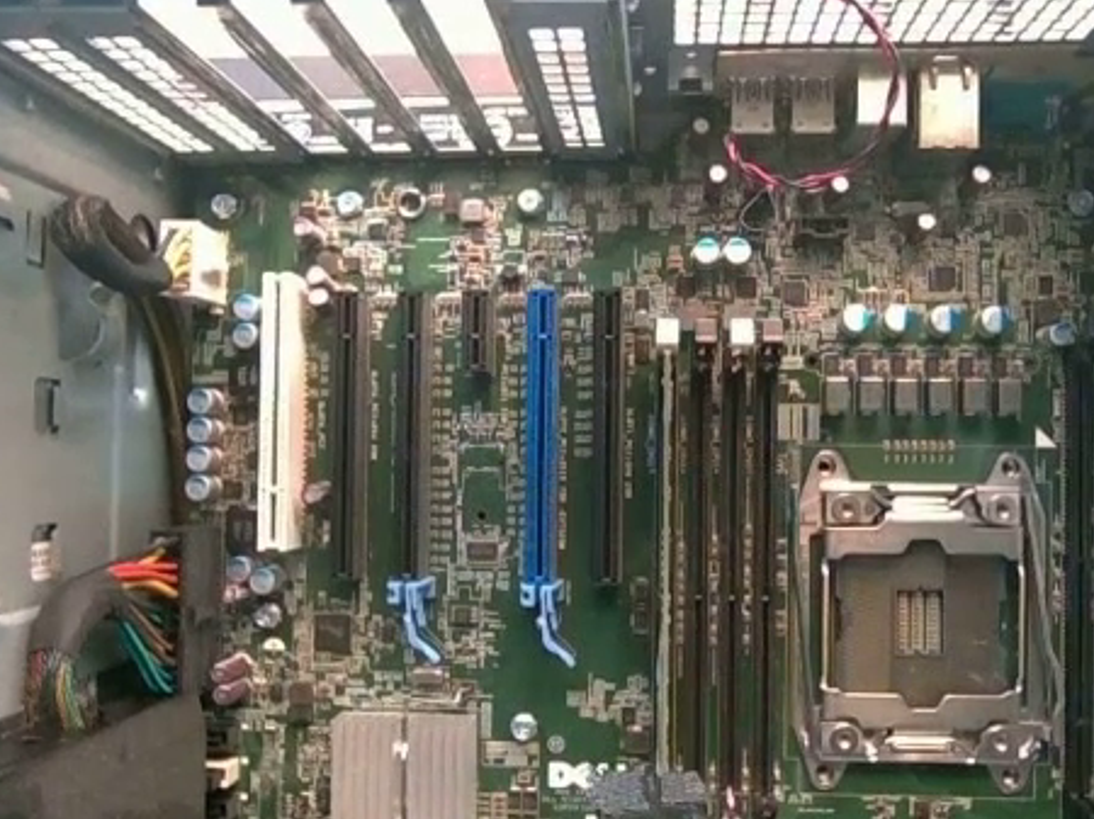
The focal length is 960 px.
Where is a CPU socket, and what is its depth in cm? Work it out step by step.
Position in the image: (927, 664)
Edge pixels: (923, 763), (927, 483)
Apparent span = sqrt((927 - 923)**2 + (763 - 483)**2) = 280 px
Real span ~ 8.4 cm
Distance = focal length * real span / apparent span = 960 * 8.4 / 280 = 28.8 cm
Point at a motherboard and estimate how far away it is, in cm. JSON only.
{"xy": [803, 504], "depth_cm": 29.6}
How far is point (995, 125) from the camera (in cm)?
29.4
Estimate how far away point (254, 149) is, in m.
0.297
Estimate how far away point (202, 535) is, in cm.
29.4
